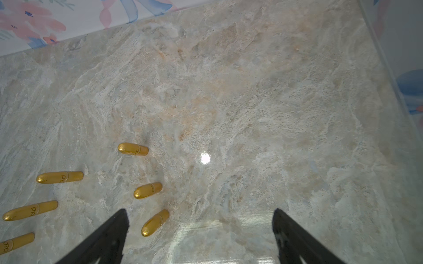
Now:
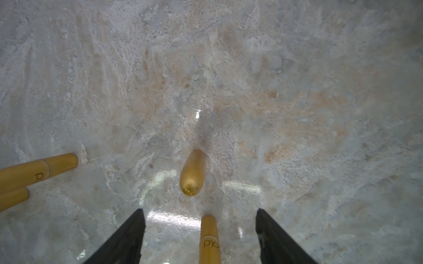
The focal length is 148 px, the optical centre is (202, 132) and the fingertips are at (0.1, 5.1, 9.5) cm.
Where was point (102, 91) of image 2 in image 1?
[93, 133]
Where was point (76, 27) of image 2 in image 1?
[80, 109]
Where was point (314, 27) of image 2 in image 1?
[184, 72]
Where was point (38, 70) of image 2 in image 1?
[63, 134]
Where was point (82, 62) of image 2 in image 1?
[84, 123]
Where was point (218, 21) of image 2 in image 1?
[142, 85]
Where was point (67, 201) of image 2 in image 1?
[78, 201]
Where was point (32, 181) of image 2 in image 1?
[59, 179]
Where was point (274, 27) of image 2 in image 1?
[166, 79]
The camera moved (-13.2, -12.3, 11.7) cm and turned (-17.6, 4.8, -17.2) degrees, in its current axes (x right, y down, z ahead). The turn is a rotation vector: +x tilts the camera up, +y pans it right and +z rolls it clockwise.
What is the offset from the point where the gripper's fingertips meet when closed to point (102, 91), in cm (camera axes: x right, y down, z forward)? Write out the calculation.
In image 1: (93, 133)
Lens distortion: small
Without the rotation = (93, 133) rotated by (17.6, -4.8, 17.2) degrees = (75, 44)
Shift in y = 44 − 91 = -47 px
Pixels from centre = 44 − 132 = -88 px
Depth = (focal length × move down − pixels from centre × move ahead) / shift = (148 × (-12.3) − (-88) × 11.7) / (-47) = (-1820.4 − (-1029.6)) / (-47) = -790.8 / (-47) = 16.8 cm
Right of the camera ≈ -11.3 cm
Down from the camera ≈ -4.3 cm
From the fingertips = (right, down, depth) − fingertips = (-11.3, -4.3, 16.8) − (0.1, 5.1, 9.5) = (-11.4, -9.4, 7.3) cm
If I closed now, would that point be between the fingertips? no
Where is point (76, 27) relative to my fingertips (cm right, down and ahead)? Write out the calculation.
In image 1: (80, 109)
Lens distortion: small, but non-square pixels can throw off triangulation
Estimated depth ≈ 16.5 cm
Right of the camera ≈ -14.0 cm
Down from the camera ≈ -10.9 cm
From the fingertips = (right, down, depth) − fingertips = (-14.0, -10.9, 16.5) − (0.1, 5.1, 9.5) = (-14.1, -16.0, 7.0) cm
If I closed now, would that point be between the fingertips? no
